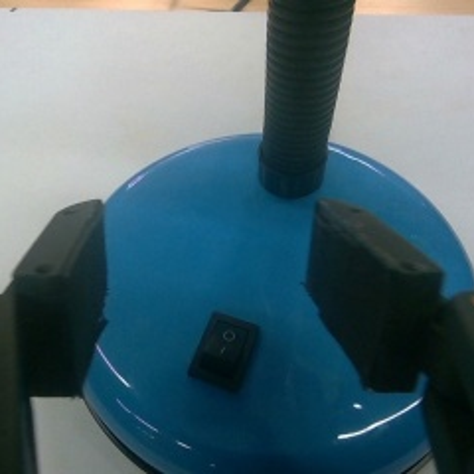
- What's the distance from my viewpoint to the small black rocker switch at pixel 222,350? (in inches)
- 4.9 in.
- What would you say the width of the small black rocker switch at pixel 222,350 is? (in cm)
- 1.5 cm.
